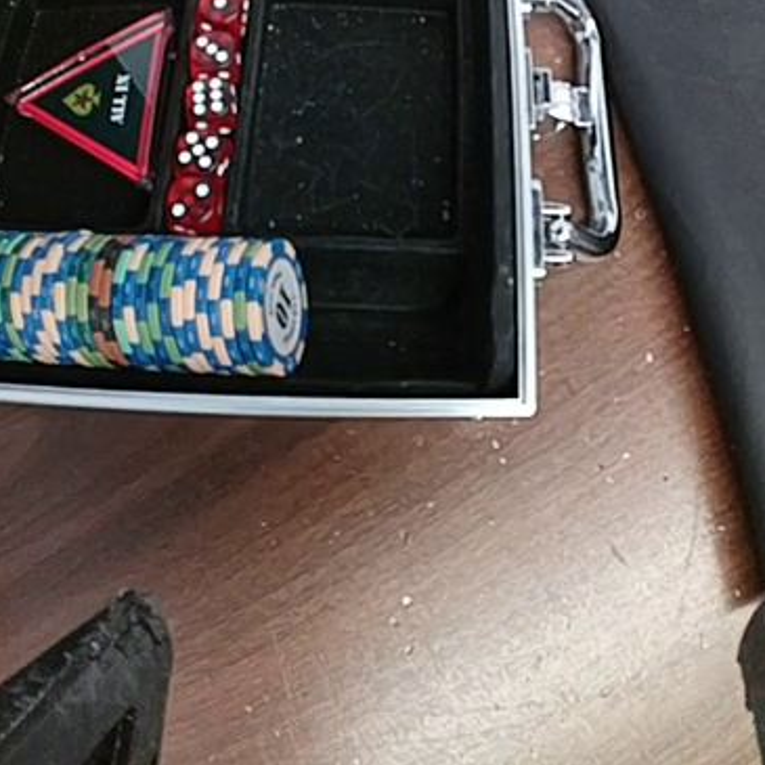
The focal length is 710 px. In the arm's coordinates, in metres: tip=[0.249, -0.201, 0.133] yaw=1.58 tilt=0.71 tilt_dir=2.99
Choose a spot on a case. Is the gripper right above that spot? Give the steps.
Case: at (399, 101)
Going straight down, the gripper lands at: (407, 550)
Offset right in the image ≈ -0.007 m
Offset up in the image ≈ 0.150 m
Image right, in the arm's axes = (cos(yaw), sin(yaw)) = (cos(1.58), sin(1.58)) = (-0.009, 1.000)
Image up, in the arm's axes = (-sin(yaw), cos(yaw)) = (-1.000, -0.009)
Move = offset right · image right + offset up · image up = -0.007 · (-0.009, 1.000) + 0.150 · (-1.000, -0.009) = (-0.150, -0.008) m
Target = tip + move = (0.249, -0.201) + (-0.150, -0.008) = (0.099, -0.209) m
Distance to move = √((-0.150)² + (-0.008)²) = 0.150 m
Lined up (within 0.02 m)? 0.150 ≥ 0.02, so no
